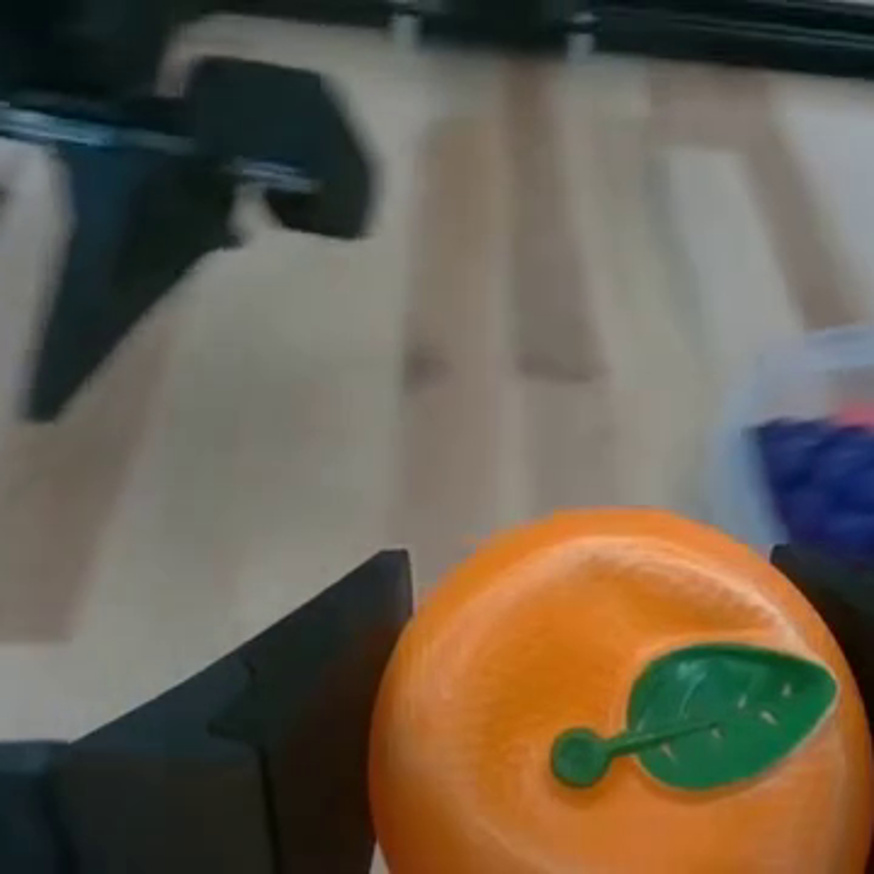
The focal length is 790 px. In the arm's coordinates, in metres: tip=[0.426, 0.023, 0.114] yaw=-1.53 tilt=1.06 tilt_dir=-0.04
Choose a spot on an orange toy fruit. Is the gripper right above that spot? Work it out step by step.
Orange toy fruit: at (625, 705)
Going straight down, the gripper lands at: (491, 820)
Error right in the picture ~ -0.004 m
Error up in the picture ~ -0.027 m, after correcting for the viewing angle (in raw pixels, the point is above the landing spot)
Picture right, in the arm's axes = (cos(yaw), sin(yaw)) = (cos(-1.53), sin(-1.53)) = (0.041, -0.999)
Picture up, in the arm's axes = (-sin(yaw), cos(yaw)) = (0.999, 0.041)
Move = error right * picture right + error up * picture up = -0.004 * (0.041, -0.999) + (-0.027) * (0.999, 0.041) = (-0.027, 0.003) m
Target = tip + move = (0.426, 0.023) + (-0.027, 0.003) = (0.399, 0.026) m
Distance to move = sqrt((-0.027)**2 + 0.003**2) = 0.027 m
Lined up (within 0.02 m)? 0.027 >= 0.02, so no
